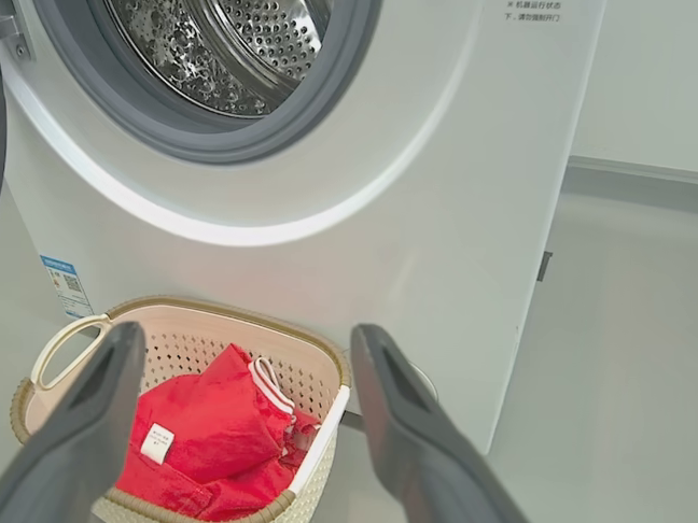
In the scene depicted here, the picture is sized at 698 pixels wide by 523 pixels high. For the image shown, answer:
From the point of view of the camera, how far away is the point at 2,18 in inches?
18.23

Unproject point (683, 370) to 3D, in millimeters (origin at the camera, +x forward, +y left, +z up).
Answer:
(720, -396, -135)

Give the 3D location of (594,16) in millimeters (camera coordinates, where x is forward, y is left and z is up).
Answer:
(350, -133, 135)

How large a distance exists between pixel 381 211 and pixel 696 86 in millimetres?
712

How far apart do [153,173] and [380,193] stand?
22.9 cm

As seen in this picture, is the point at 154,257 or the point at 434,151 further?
the point at 154,257

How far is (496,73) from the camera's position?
38.1cm

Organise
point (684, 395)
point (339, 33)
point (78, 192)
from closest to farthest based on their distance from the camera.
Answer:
point (339, 33) < point (78, 192) < point (684, 395)

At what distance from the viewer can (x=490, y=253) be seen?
44.7 cm

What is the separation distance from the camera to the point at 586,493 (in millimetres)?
567

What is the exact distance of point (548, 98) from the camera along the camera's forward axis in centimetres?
38.0

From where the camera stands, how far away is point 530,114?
1.271 ft

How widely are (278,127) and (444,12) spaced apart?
147mm

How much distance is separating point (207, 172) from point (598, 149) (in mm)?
763

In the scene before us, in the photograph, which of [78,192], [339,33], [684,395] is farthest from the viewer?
[684,395]

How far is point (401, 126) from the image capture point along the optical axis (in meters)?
0.43

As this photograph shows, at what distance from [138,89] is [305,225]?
8.41 inches

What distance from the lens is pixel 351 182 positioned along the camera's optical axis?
470 millimetres

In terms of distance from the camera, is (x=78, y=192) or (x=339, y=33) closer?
(x=339, y=33)

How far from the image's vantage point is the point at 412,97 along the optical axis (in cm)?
42.1

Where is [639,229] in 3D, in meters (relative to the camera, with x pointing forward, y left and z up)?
(1.002, -0.465, 0.046)

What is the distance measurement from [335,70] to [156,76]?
20.2 cm
